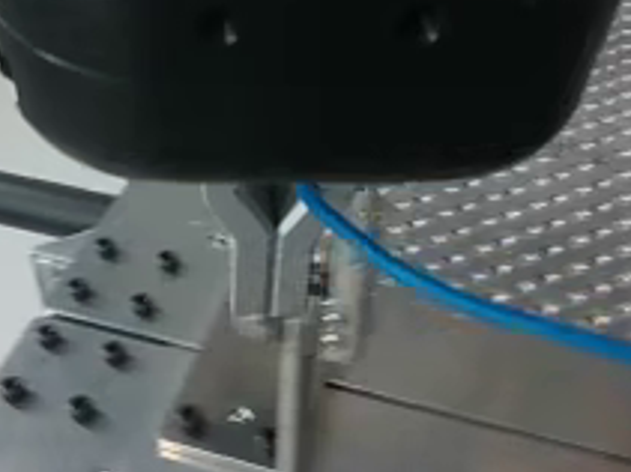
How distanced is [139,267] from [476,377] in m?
0.15

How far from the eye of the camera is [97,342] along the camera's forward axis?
1.199 feet

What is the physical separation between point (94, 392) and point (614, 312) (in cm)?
21.7

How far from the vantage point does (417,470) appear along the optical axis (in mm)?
329

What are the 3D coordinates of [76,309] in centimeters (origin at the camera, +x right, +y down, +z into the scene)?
(-10.2, 3.1, 37.9)

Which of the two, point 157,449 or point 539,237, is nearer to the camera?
point 157,449

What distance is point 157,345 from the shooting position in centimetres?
36.7

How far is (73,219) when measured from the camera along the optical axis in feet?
1.57

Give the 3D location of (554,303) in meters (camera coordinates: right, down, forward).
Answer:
(0.100, 0.028, 0.402)

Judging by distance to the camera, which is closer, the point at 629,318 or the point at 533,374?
the point at 533,374

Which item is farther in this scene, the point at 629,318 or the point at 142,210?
the point at 142,210

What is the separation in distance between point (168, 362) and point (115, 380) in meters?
0.02

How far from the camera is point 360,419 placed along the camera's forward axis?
0.34m

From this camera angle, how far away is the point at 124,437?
331 millimetres

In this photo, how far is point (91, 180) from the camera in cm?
155.5

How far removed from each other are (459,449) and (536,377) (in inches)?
1.96

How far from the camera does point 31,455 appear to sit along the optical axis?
32.1 cm

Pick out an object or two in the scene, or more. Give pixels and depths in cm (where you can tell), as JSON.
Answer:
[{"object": "blue cable", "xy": [527, 324]}, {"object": "post", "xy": [285, 452], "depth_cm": 25.8}]
